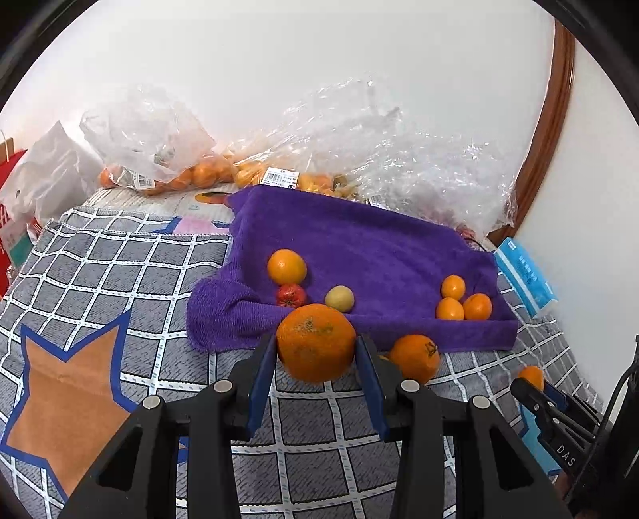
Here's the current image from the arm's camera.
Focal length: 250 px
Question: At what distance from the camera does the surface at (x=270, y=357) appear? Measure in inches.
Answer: 4.0 in

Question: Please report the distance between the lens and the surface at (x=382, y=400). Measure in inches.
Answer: 2.8 in

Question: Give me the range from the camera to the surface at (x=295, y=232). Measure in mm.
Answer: 285 mm

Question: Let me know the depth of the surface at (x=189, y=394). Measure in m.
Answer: 0.127 m

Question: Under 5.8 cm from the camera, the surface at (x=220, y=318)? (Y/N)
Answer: N

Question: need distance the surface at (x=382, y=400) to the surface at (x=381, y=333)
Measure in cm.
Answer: 10.8 cm

